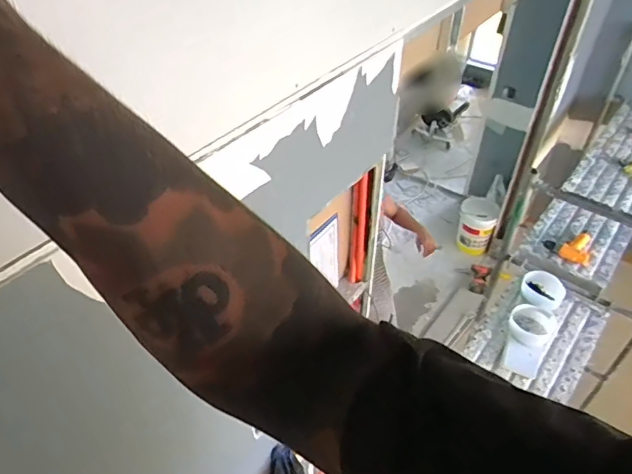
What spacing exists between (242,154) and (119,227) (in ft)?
2.357

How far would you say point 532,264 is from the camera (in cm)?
212.0

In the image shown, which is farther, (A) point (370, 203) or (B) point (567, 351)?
(B) point (567, 351)

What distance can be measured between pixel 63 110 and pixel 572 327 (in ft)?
6.536

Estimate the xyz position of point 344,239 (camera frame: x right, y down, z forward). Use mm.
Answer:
(92, 7, 1625)

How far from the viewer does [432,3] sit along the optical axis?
1.410 meters

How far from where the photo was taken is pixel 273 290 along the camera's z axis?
0.234 meters

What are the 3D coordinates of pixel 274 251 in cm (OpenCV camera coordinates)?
(-2.0, 0.7, 24.2)

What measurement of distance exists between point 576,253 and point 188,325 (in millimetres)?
2178

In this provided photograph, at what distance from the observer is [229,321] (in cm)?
22.3

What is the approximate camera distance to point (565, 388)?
1705mm

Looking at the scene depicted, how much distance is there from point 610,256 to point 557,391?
75.4cm

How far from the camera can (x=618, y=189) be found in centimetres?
240.7

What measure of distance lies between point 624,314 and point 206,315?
2.167m

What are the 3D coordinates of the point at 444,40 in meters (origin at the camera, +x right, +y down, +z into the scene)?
(0.413, -0.632, 1.613)

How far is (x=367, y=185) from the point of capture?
1.484m

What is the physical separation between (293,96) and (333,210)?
618 mm

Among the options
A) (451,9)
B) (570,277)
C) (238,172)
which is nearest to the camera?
(238,172)

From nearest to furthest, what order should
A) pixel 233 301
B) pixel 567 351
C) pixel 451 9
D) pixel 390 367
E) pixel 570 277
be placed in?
pixel 233 301 → pixel 390 367 → pixel 451 9 → pixel 567 351 → pixel 570 277

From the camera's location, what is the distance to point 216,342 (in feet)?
0.738

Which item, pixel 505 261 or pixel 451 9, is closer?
pixel 451 9

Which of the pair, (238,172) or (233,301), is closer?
(233,301)

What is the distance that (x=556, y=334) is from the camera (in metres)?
1.841
